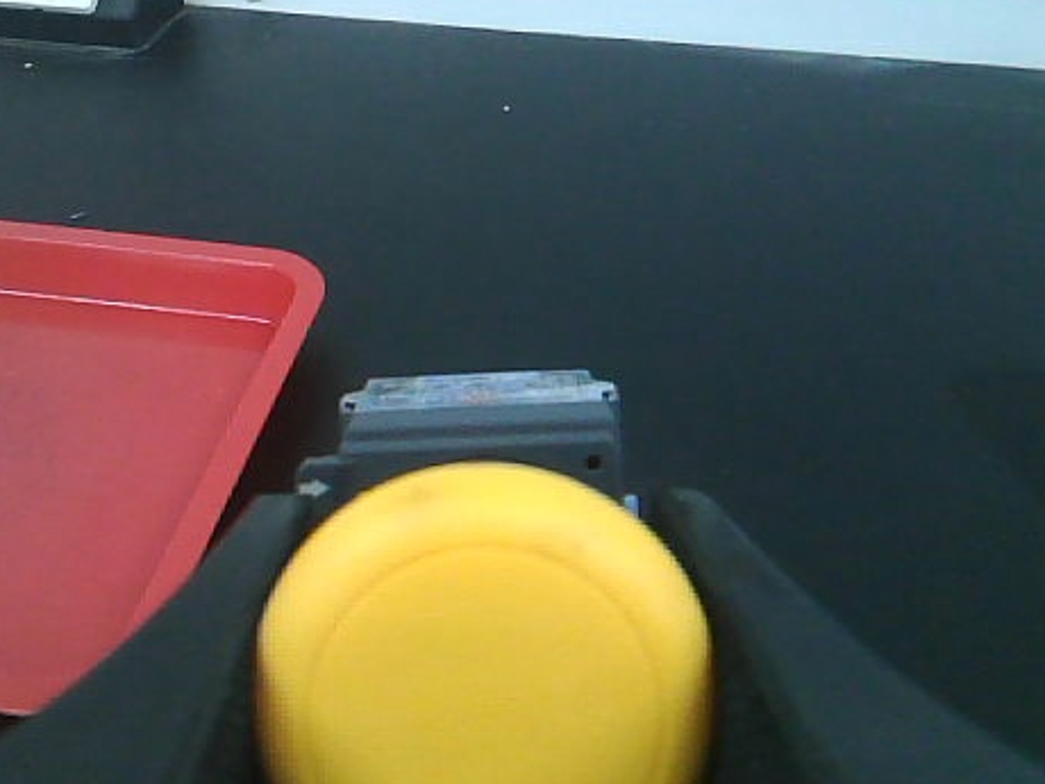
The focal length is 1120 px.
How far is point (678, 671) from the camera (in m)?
0.087
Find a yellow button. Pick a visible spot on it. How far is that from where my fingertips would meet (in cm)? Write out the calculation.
Where the fingertips would meet: pixel (474, 576), depth ≈ 12.0 cm
Yellow button: pixel (487, 648), depth ≈ 8.6 cm
Forward = object depth - fingertip depth = 8.6 - 12.0 = -3.4 cm
Right of the fingertips ≈ 0.1 cm
Down from the fingertips ≈ -0.3 cm
Straight-line distance = sqrt(forward^2 + right^2 + down^2) = sqrt((-3.4)^2 + 0.1^2 + (-0.3)^2) = 3.4 cm
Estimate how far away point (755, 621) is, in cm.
8.8
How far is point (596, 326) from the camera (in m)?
0.570
